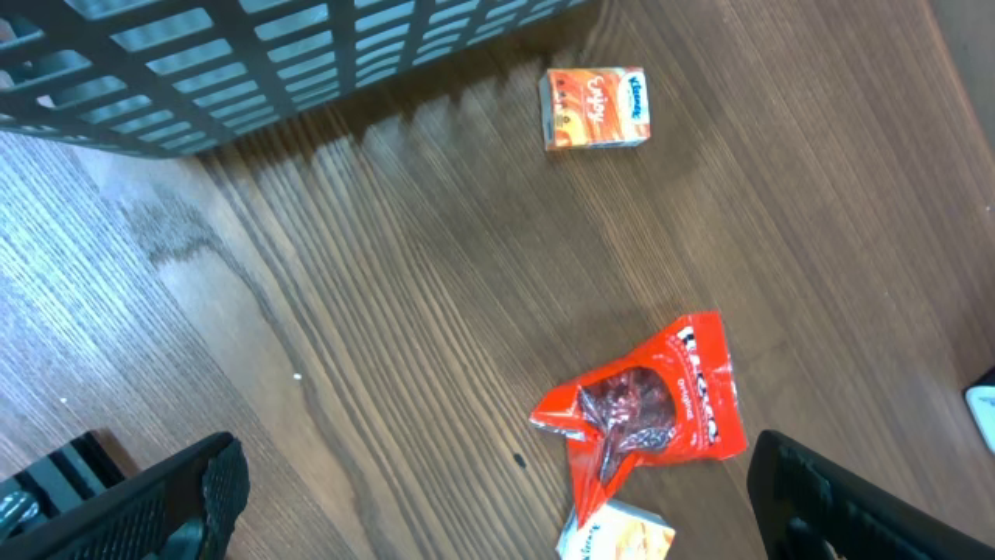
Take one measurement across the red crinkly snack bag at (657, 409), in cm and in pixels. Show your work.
Actual size ≈ 13.8 cm
Opposite edges: (567, 451), (731, 375)
Size in pixels = √((731 − 567)² + (451 − 375)²) = 181 px
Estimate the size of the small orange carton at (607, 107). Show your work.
Actual size ≈ 7.6 cm
Opposite edges: (543, 109), (647, 106)
Size in pixels = √((647 − 543)² + (109 − 106)²) = 104 px
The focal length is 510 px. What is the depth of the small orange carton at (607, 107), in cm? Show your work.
Distance from the camera = focal length × actual size / size in pixels = 510 × 7.6 / 104 = 37.3 cm
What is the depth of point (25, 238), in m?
0.303
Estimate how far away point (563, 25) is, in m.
0.375
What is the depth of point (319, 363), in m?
0.339
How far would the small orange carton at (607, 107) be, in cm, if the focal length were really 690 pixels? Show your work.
Distance from the camera = focal length × actual size / size in pixels = 690 × 7.6 / 104 = 50.4 cm
